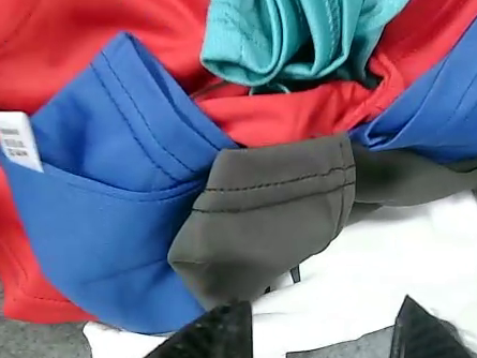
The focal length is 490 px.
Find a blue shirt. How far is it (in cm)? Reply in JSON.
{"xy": [105, 200], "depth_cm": 15.8}
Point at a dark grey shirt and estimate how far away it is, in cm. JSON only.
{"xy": [266, 211], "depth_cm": 15.1}
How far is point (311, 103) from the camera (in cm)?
16.5
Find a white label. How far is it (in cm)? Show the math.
Position in the image: (13, 137)
Opposite edges: (6, 112), (24, 166)
Span in the image = √((24 - 6)² + (166 - 112)²) = 57 px
Physical span ≈ 1.8 cm
Distance from the camera = focal length · physical span / span in the image = 490 · 1.8 / 57 = 15.5 cm
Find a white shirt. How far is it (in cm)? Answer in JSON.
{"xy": [427, 267], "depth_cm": 26.1}
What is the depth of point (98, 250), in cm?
17.1
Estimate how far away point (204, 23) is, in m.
0.17
